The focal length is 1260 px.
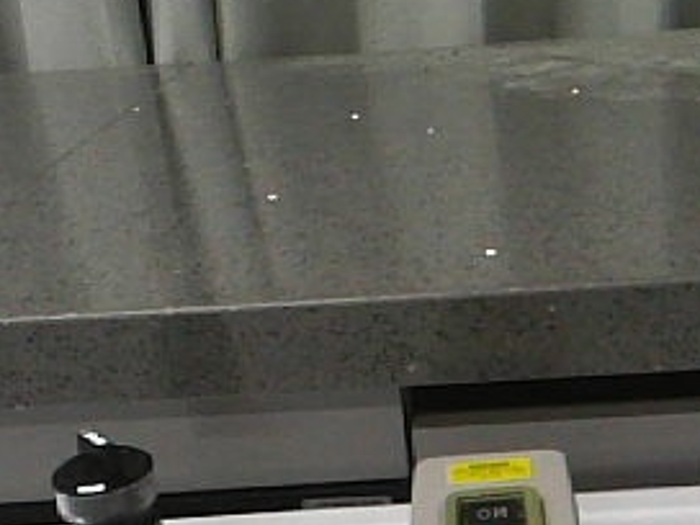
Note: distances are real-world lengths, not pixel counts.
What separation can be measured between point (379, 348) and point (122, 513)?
12.1 centimetres

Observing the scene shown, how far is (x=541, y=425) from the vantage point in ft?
1.714

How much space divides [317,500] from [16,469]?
0.417 feet

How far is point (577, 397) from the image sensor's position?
0.521 metres

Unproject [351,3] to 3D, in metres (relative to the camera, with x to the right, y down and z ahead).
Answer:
(0.003, -0.218, 1.102)

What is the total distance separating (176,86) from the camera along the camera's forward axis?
0.993 metres

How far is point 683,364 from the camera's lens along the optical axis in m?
0.493

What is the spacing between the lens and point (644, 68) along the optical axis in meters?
0.905

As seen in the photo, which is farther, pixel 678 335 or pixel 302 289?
pixel 302 289

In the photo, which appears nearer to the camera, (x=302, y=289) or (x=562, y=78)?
(x=302, y=289)

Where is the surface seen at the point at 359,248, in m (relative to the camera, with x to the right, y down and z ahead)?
(0.004, -0.006, 0.566)

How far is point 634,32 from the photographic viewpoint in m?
1.056

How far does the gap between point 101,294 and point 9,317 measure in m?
0.038

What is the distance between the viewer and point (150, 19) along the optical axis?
1.084 meters

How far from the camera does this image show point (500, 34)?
107.5 centimetres

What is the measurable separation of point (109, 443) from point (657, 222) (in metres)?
0.259

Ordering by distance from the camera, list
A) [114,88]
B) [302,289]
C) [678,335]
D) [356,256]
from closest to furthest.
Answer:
[678,335] → [302,289] → [356,256] → [114,88]

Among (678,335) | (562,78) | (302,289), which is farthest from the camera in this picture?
(562,78)

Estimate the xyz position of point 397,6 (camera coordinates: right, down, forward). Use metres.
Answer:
(0.041, -0.214, 1.087)

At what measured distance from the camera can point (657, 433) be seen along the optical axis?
1.698 ft

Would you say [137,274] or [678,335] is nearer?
[678,335]

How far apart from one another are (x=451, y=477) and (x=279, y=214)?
22.1 centimetres

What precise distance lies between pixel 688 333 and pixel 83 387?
0.795 ft
